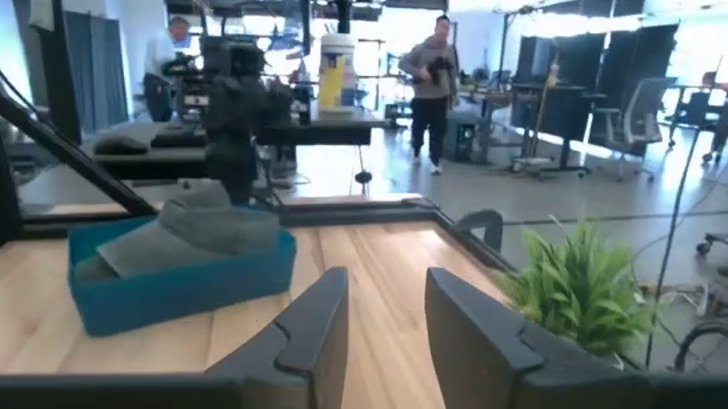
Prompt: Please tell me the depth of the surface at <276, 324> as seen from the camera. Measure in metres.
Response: 0.071

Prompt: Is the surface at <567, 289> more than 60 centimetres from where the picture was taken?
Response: No

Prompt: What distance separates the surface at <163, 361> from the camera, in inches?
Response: 16.3

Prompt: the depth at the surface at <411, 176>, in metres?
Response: 4.561

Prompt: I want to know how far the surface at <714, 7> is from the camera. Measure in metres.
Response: 4.324

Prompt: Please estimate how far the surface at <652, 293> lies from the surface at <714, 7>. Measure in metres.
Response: 3.618

